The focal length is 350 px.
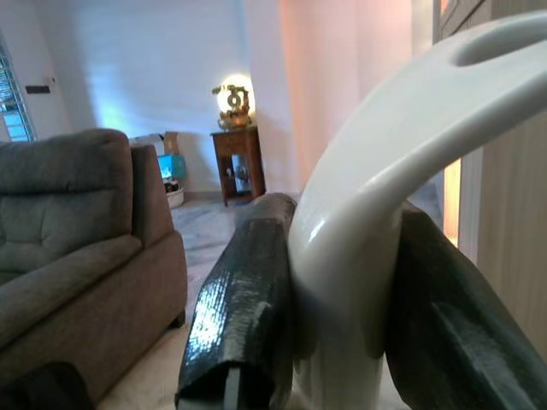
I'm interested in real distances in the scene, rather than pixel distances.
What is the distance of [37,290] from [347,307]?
1127mm

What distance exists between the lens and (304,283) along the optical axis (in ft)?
0.199

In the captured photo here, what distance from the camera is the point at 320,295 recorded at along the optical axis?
0.199 feet

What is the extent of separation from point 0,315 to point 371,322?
3.524 ft

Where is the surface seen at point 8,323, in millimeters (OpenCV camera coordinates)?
(-650, 302, 845)

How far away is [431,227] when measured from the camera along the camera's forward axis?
0.230 ft

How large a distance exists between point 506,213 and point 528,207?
0.053 m

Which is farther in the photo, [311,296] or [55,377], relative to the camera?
[55,377]

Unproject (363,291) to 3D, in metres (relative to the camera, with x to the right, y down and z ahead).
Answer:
(0.016, 0.016, 0.061)

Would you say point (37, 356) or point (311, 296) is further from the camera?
point (37, 356)

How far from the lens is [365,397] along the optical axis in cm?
8.0

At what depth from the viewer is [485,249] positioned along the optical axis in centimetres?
101.0

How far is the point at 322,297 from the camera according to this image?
0.200 feet

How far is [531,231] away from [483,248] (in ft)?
0.406

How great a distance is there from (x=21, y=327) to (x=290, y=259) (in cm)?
107.7

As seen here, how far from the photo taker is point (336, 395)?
75mm

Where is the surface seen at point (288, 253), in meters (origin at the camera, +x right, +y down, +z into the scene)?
(0.003, 0.010, 0.063)

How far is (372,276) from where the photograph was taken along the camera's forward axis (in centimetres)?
6.0

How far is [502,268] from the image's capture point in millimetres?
1007

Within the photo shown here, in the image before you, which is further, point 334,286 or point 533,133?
point 533,133

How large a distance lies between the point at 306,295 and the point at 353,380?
0.027 meters
